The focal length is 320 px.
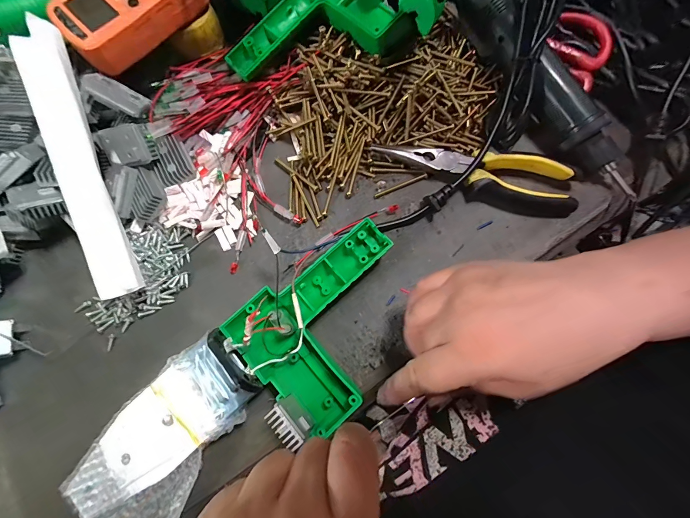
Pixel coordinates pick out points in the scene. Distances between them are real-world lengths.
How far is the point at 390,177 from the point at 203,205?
0.18 metres

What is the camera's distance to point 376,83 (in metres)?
0.30

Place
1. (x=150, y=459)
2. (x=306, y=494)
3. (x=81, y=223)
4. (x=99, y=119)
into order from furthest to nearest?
(x=99, y=119), (x=81, y=223), (x=150, y=459), (x=306, y=494)

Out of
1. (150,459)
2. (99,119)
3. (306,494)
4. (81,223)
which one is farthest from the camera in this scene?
(99,119)

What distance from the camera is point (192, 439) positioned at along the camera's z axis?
23.2cm

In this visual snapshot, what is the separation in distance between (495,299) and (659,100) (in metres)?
0.32

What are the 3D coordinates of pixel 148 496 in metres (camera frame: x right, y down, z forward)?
(-0.143, 0.172, 0.231)

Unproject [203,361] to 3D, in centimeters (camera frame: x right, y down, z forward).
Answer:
(-10.7, 7.8, 24.1)

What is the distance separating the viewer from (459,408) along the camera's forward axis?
0.23 meters

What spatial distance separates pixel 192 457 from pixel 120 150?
0.26 meters

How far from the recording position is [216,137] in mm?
307

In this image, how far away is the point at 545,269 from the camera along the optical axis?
0.614ft

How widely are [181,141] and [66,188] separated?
103 millimetres

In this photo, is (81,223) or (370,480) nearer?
(370,480)

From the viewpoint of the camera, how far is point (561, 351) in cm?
15.6

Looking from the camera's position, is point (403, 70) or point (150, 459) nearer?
point (150, 459)

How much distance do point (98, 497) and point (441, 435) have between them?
0.822ft

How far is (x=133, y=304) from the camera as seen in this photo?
0.910ft

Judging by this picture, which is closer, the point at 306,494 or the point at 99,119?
the point at 306,494

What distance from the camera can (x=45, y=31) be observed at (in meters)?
0.25

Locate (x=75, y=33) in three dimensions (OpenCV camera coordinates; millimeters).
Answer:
(-225, -188, 265)

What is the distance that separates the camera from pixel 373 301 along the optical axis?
284 millimetres

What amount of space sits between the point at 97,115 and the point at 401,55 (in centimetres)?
28.9
